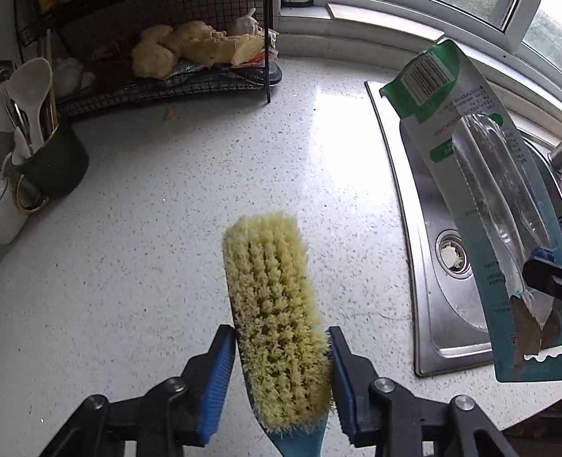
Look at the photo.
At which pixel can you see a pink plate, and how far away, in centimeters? no pink plate in this image
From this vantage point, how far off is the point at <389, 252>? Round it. 26 cm
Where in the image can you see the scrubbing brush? <276, 318>
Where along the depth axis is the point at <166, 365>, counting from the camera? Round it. 21 cm
